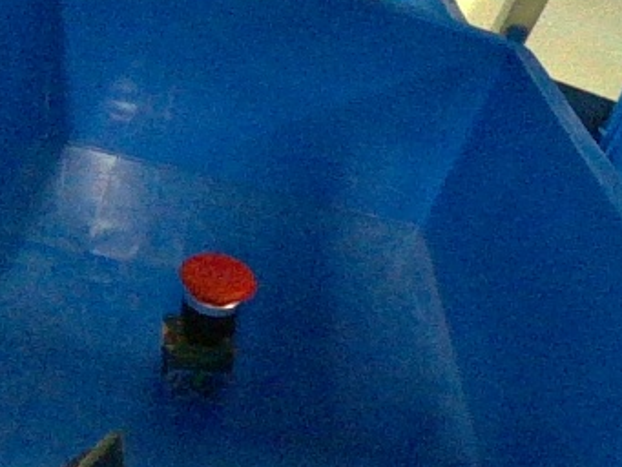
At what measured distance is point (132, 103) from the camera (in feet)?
1.876

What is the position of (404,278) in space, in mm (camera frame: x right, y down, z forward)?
(71, 35, 562)

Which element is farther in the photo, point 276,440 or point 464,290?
point 464,290

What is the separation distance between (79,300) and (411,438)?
21.5cm

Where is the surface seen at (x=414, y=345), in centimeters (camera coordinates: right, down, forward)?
(7.2, 7.7, 50.1)

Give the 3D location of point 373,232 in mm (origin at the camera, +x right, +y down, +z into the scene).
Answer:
(50, 0, 600)

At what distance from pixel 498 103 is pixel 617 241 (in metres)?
0.217

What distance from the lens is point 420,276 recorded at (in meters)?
0.568

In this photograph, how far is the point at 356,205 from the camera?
615 millimetres

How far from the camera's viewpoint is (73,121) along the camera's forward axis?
579 mm

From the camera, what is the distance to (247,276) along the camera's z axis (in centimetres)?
38.5

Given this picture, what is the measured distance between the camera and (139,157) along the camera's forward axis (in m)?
0.594

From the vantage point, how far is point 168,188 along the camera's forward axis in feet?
1.876

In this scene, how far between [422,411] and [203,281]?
0.556ft

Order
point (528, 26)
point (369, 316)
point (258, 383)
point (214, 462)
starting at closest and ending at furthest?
point (214, 462) < point (258, 383) < point (369, 316) < point (528, 26)

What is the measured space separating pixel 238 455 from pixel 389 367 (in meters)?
0.132

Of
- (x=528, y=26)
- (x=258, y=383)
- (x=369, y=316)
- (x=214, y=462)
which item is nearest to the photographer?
(x=214, y=462)

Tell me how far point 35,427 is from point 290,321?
0.579 feet

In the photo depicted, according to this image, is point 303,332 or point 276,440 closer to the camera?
point 276,440

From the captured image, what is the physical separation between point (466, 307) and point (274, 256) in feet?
0.468

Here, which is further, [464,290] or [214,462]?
[464,290]

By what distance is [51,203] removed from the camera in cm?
52.1

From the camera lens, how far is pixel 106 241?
1.653 feet
